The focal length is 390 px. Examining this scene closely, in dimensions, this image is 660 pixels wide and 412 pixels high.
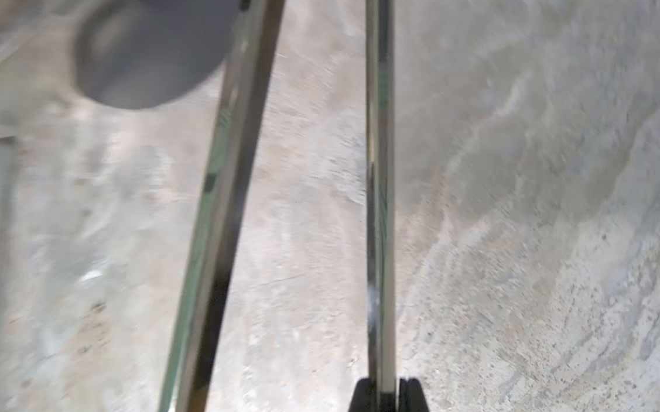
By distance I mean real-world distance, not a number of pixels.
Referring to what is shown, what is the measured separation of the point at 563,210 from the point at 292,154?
0.472 feet

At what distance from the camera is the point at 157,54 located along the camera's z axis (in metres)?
0.24

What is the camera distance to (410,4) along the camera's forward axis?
207mm

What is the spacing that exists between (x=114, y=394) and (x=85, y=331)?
0.04 meters

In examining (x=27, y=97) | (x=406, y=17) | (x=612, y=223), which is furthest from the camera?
(x=27, y=97)

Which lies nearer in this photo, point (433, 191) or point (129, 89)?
point (433, 191)

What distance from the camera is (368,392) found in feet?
0.29

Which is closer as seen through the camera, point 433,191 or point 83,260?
point 433,191

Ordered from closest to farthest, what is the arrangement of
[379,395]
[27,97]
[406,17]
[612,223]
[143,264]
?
[379,395], [612,223], [406,17], [143,264], [27,97]

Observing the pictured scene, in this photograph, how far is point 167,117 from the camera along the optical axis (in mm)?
238

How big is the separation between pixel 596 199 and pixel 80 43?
0.30 m

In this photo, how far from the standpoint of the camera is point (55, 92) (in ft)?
0.84

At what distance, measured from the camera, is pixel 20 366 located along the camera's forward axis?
0.25 metres

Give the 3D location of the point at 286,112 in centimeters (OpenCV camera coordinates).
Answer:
(-2.3, -4.9, 22.2)

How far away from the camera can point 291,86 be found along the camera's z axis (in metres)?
0.22

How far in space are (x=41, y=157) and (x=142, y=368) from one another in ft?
0.42

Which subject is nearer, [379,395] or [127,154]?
[379,395]

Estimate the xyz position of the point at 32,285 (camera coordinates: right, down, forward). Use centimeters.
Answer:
(-16.5, 4.1, 25.3)

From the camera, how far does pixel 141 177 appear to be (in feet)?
0.79

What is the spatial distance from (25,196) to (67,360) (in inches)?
3.58

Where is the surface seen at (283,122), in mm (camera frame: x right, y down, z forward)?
(-24, -44, 222)

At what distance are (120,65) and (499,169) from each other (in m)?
0.22

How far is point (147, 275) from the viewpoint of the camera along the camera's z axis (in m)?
0.24
